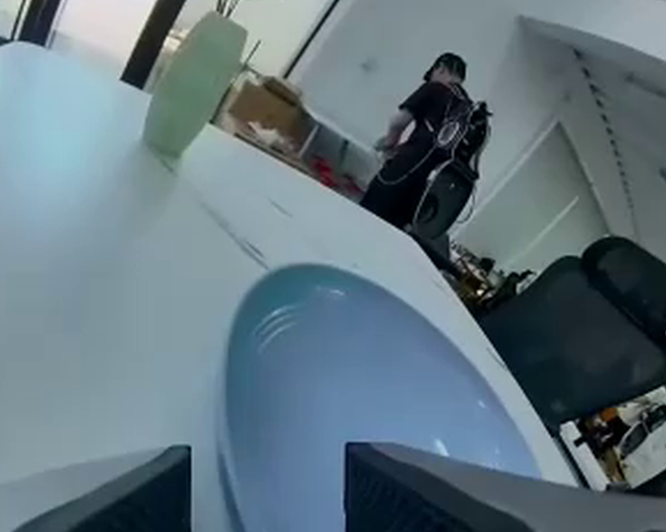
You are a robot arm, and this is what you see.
Give the pixel coordinates of a plate. If something is missing from the image, reply "absent".
column 335, row 429
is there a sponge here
No.
